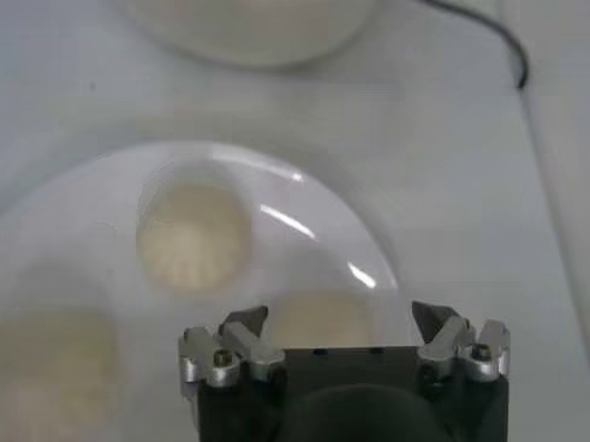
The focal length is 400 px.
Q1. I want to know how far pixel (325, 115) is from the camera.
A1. 14.7 inches

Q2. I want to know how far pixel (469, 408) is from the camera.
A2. 5.0 inches

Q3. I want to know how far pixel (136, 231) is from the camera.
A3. 12.0 inches

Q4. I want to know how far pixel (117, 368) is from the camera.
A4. 10.9 inches

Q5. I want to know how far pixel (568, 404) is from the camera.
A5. 12.7 inches

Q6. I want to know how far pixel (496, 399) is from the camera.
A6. 5.1 inches

